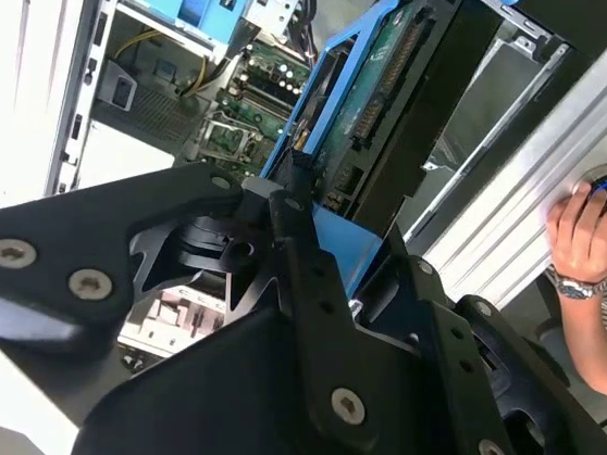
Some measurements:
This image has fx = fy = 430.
How far from the camera would you say the point at 107,131 is? 38.9cm
Is the distance from the camera to the point at 523,277 greater than the distance to the point at 458,29? Write 1 for yes and 0 for no. 1
Note to self: check how much farther the point at 598,199 is from the camera than the point at 438,158. 13.4cm
Please tell me the depth of the point at 218,202 as seen from the camera. 10.3cm
depth of the point at 565,53 32.0cm
